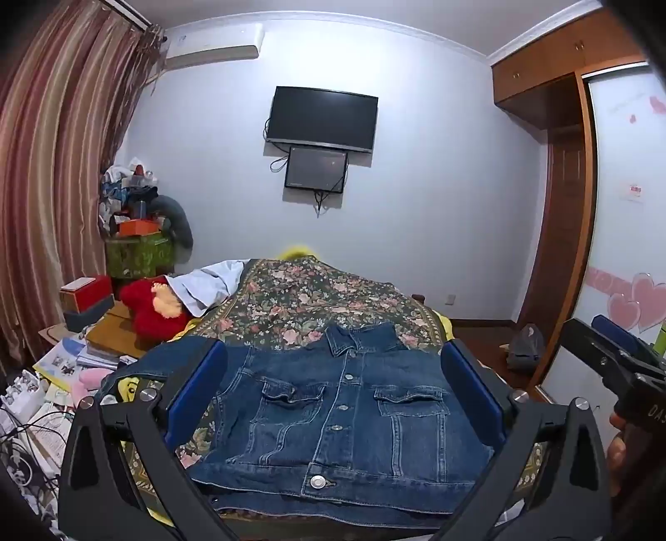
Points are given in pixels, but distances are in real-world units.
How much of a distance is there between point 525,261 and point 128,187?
3.466 metres

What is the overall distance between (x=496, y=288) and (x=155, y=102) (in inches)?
138.70

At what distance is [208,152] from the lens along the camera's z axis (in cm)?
161.7

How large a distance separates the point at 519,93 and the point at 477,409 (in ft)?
7.595

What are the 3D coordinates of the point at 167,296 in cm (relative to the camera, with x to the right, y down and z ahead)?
(-52.9, 9.1, 69.0)

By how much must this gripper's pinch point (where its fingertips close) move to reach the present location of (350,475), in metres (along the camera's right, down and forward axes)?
(0.018, 0.192, 0.081)

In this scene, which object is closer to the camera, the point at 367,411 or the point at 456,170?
the point at 367,411

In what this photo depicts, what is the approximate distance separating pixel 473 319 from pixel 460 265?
58.3cm

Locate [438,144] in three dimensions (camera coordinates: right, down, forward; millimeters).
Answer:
(813, -963, 1700)

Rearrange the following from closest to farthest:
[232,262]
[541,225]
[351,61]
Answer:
[232,262] → [351,61] → [541,225]

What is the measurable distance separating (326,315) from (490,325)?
6.958ft

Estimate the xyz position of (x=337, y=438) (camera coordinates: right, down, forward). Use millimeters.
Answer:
(5, 215, 272)

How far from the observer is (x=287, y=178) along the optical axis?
1.654 m

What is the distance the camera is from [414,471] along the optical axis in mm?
223

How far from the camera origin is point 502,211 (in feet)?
6.114

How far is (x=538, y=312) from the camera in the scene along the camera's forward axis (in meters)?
1.777

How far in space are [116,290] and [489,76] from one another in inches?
141.58

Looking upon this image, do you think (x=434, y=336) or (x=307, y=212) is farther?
(x=307, y=212)

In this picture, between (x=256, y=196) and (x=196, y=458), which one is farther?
(x=256, y=196)

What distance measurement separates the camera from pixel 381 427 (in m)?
0.297

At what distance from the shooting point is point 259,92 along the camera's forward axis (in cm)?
152.3

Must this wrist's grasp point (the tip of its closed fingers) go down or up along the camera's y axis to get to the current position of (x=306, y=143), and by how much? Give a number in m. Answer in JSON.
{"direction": "up", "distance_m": 0.889}

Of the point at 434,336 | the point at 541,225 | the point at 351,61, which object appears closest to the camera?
the point at 434,336

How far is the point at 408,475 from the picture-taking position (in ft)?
0.711

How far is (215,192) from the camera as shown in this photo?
1.704 meters

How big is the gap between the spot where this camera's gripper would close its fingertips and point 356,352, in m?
0.510

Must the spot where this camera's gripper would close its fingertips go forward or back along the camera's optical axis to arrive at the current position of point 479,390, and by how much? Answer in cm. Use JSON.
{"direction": "back", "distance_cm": 5.2}
